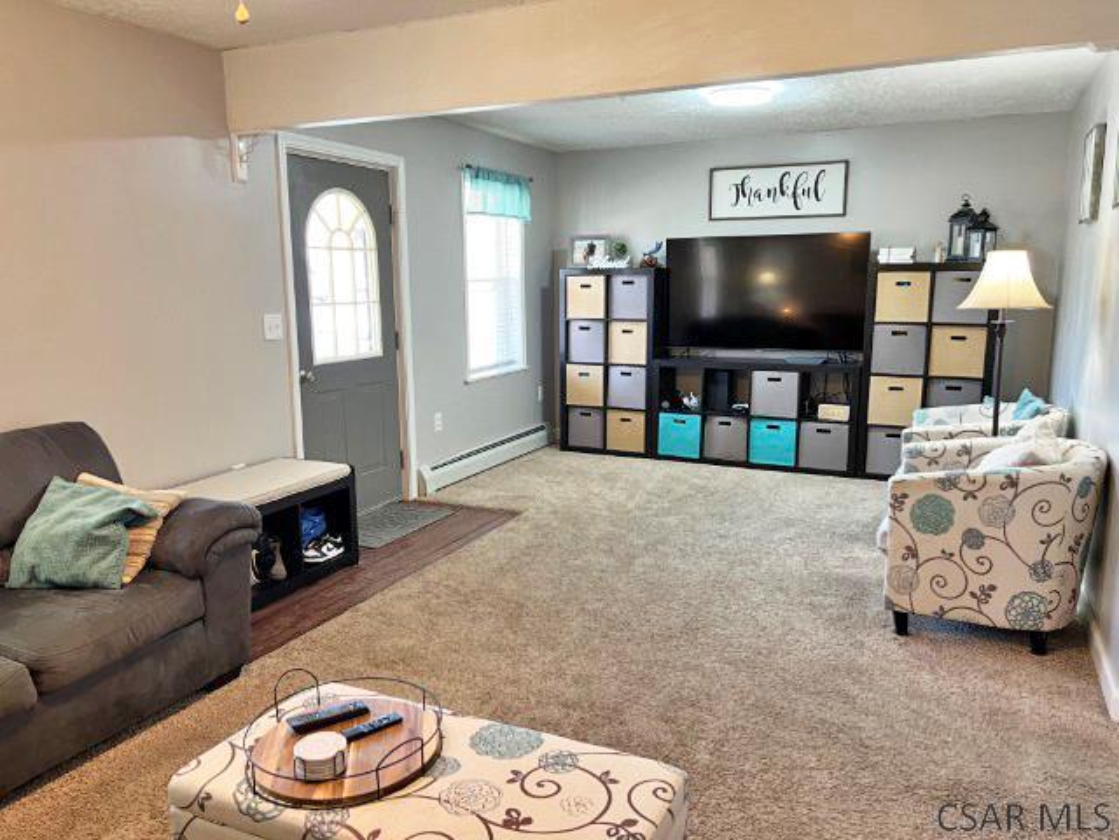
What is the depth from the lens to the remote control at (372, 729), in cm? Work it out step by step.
Opposite edges: (344, 738), (401, 715)
Real span parallel to the image plane ≈ 13.6 cm
Span in the image = √((401 - 344)² + (738 - 715)²) = 61 px
Focal length ≈ 820 px
Depth = focal length · real span / span in the image = 820 · 13.6 / 61 = 182.8 cm
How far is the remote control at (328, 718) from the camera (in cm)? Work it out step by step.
Opposite edges: (289, 727), (367, 706)
Real span parallel to the image plane ≈ 18.5 cm
Span in the image = √((367 - 289)² + (727 - 706)²) = 81 px
Depth = focal length · real span / span in the image = 820 · 18.5 / 81 = 187.3 cm
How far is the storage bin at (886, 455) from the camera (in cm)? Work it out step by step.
Opposite edges: (884, 427), (884, 478)
Real span parallel to the image plane ≈ 35.2 cm
Span in the image = 478 - 427 = 51 px
Depth = focal length · real span / span in the image = 820 · 35.2 / 51 = 566.0 cm
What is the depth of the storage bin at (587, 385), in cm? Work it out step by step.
Opposite edges: (584, 365), (584, 407)
Real span parallel to the image plane ≈ 33.7 cm
Span in the image = 407 - 365 = 42 px
Depth = focal length · real span / span in the image = 820 · 33.7 / 42 = 658.0 cm
